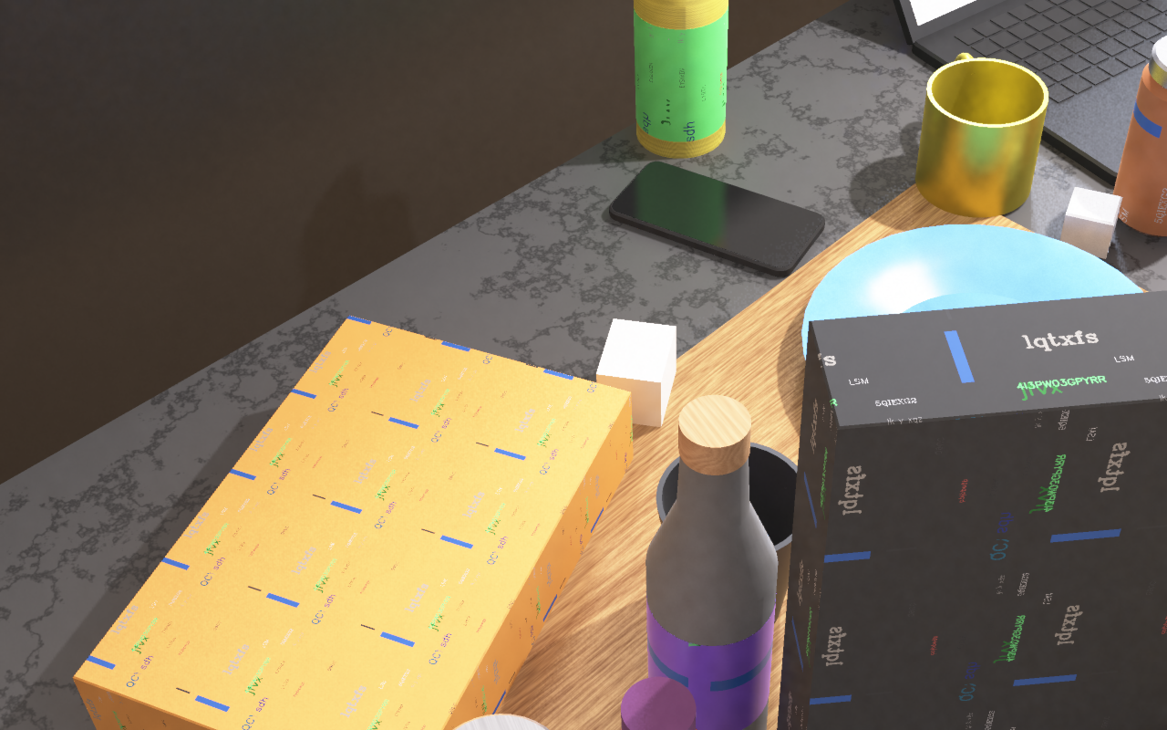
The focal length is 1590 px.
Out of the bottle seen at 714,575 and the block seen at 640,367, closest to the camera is the bottle.
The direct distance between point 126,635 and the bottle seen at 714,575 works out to 313 mm.
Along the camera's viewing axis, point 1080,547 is 604 mm out.
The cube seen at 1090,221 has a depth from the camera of 1047 mm.
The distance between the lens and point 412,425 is 902 mm.
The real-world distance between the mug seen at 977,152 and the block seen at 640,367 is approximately 291 mm.
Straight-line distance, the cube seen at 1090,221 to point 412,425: 473 mm.
